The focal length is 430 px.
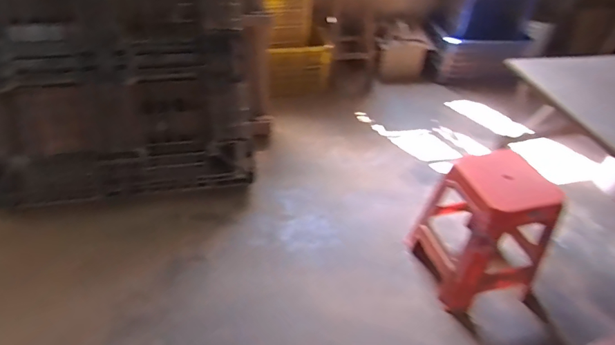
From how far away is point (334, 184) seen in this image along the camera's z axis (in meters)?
1.987

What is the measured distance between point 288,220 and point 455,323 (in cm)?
72.2

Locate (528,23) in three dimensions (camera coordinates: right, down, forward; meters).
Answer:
(1.254, -0.850, 2.424)

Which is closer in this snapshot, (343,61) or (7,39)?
(7,39)

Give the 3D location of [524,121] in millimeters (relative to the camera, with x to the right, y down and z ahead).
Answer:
(1216, -289, 2394)

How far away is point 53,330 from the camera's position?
1.462m

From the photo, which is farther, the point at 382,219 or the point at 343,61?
the point at 343,61

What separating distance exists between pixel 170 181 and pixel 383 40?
1535 mm

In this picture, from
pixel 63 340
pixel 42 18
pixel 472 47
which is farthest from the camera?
pixel 472 47

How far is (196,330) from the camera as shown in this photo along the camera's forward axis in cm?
136.4

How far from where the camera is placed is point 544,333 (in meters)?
1.398

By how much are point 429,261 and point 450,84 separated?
1410 millimetres

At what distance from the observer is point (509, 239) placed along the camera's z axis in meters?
1.636

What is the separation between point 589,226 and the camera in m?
1.847

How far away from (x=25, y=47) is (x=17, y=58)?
0.050 m

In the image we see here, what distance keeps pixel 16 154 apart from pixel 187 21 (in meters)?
0.853

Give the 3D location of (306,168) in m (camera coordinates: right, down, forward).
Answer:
(-0.005, -0.018, 1.980)

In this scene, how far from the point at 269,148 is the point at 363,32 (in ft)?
3.339

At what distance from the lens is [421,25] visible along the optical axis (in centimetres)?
251.8

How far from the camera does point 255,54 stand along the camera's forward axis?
1.931m

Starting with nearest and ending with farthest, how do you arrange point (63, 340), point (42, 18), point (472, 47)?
point (63, 340), point (42, 18), point (472, 47)

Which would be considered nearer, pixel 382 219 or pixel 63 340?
pixel 63 340

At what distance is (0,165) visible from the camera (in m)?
1.543
